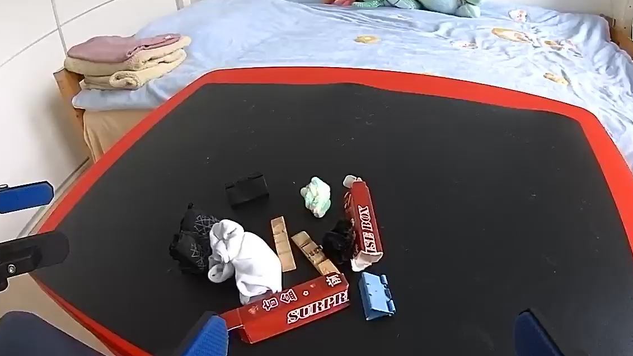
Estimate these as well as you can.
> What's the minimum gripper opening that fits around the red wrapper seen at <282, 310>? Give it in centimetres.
2.6 centimetres
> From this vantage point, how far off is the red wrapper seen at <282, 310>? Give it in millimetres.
222 millimetres
